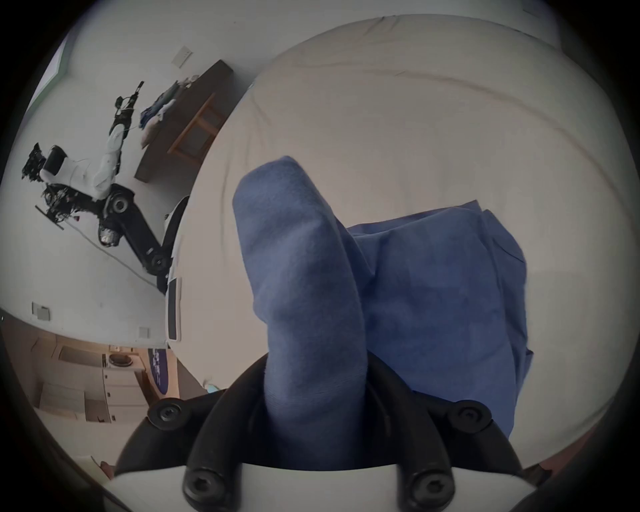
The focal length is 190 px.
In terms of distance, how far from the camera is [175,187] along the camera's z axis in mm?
1283

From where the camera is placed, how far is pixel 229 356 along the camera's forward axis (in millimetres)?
228

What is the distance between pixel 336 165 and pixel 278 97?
14.94 inches

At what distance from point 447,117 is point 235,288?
14.63 inches

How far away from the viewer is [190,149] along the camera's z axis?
0.890 metres

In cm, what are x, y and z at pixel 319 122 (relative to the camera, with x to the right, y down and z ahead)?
(-0.2, -22.3, 26.3)

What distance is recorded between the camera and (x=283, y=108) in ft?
1.122

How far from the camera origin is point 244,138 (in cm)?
38.1

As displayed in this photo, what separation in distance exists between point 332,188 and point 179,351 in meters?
0.446

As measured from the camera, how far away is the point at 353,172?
20.6 centimetres

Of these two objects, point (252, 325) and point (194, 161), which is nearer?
point (252, 325)

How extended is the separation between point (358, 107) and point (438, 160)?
16.3 centimetres

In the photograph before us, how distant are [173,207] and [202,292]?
1541 mm

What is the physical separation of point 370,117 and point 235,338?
36.6cm

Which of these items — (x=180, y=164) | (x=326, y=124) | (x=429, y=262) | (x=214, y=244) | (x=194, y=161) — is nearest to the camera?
(x=429, y=262)

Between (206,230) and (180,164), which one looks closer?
(206,230)

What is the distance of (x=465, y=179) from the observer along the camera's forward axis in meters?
0.143

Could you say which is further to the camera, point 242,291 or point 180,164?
point 180,164

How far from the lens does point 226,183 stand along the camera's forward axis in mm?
349

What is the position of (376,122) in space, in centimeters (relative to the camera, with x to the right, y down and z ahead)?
(7.7, -18.4, 21.0)

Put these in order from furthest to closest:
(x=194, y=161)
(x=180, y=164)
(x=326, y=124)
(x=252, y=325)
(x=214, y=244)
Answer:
(x=180, y=164) > (x=194, y=161) > (x=214, y=244) > (x=326, y=124) > (x=252, y=325)

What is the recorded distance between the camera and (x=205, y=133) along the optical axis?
30.90 inches

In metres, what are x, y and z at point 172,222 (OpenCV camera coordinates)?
(-0.959, -0.222, 0.976)
